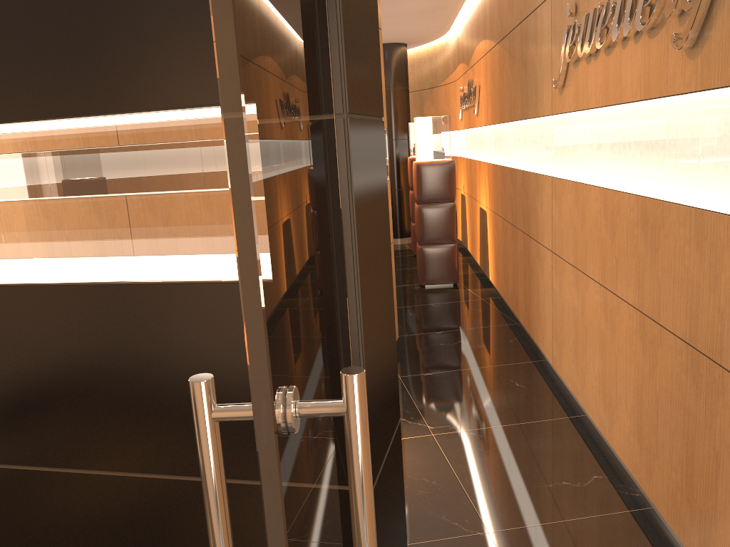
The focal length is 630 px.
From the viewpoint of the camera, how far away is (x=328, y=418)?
953 mm

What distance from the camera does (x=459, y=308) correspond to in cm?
661

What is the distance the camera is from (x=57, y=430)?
169 centimetres

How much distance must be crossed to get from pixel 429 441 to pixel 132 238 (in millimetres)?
2630

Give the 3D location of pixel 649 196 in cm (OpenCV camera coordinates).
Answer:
(120, -33, 267)

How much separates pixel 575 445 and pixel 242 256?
3.46 m

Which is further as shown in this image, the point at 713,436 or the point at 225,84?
the point at 713,436

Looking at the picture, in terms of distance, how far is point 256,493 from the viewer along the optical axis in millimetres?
1593

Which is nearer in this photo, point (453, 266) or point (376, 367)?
point (376, 367)

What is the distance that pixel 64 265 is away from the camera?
1.58 metres

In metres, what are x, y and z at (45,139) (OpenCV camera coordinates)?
(-0.77, -0.32, 1.52)

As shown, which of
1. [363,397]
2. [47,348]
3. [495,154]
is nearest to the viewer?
[363,397]

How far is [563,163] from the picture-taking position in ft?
13.0

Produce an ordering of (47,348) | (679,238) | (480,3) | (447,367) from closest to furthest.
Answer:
1. (47,348)
2. (679,238)
3. (447,367)
4. (480,3)

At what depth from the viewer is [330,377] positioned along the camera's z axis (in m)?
1.00

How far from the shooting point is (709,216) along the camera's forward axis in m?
2.16

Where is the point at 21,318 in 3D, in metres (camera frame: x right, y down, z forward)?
(-0.89, 0.12, 1.64)

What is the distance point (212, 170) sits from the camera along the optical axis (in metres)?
1.44

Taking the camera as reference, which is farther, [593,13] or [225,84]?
[593,13]

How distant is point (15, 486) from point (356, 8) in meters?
1.57

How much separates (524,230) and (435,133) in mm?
2394

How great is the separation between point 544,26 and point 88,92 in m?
3.57

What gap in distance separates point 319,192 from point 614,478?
2848mm
